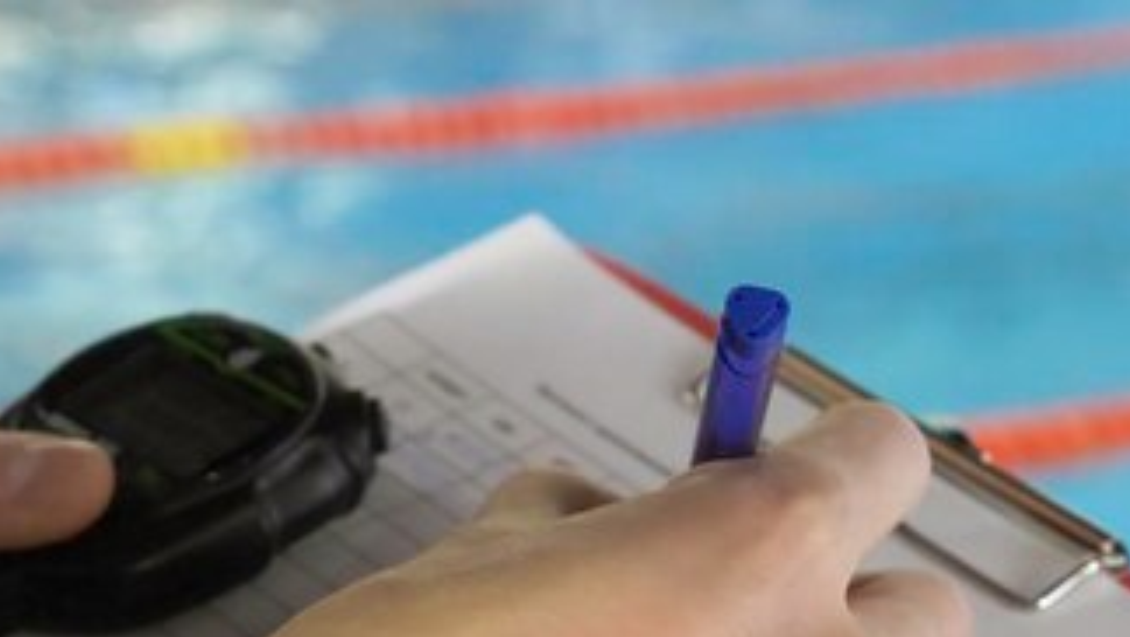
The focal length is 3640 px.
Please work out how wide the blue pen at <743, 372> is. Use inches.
0.5 inches
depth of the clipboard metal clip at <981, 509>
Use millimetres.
823 millimetres
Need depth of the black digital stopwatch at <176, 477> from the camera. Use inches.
30.9 inches
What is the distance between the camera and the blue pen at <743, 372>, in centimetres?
71.3 centimetres
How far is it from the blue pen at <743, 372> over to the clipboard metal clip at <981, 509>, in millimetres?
129 millimetres
